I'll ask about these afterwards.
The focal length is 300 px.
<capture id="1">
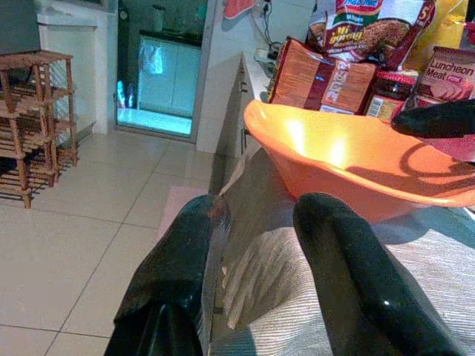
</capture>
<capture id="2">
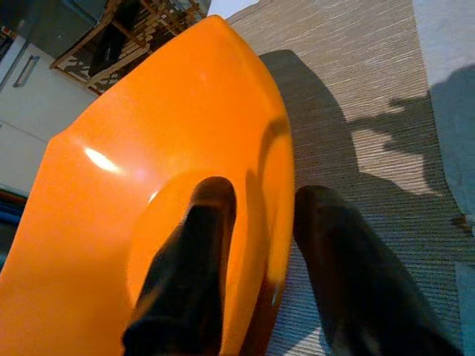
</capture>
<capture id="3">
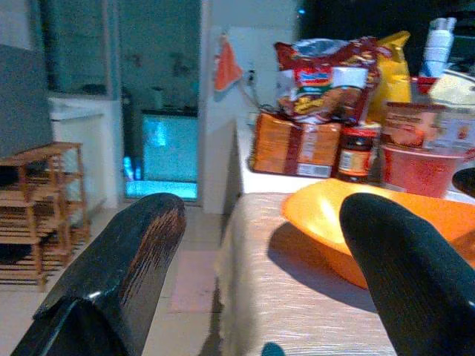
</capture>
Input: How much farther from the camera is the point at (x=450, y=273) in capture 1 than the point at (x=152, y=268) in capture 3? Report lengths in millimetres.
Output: 133 millimeters
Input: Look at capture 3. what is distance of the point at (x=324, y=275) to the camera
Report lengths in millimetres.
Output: 273 millimeters
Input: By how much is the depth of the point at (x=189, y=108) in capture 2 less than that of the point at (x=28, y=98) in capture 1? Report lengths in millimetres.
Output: 982 millimeters
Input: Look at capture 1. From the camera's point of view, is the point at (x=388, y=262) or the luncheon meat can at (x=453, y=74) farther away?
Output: the luncheon meat can at (x=453, y=74)
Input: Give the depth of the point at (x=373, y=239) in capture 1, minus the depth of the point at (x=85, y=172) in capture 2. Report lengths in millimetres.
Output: -176 millimeters
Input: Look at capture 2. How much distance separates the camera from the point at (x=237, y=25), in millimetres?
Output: 230 millimeters
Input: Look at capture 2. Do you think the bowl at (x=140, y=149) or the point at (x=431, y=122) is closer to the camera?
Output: the point at (x=431, y=122)
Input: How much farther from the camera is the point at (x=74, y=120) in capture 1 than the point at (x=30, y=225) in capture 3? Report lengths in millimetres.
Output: 276 millimeters
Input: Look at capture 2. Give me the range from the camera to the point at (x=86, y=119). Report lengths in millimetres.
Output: 239 millimeters
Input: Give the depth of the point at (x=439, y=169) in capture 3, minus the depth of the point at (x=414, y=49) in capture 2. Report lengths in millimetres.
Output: 352 millimeters
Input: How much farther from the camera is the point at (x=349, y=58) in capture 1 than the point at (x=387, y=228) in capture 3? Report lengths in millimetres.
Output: 437 millimeters
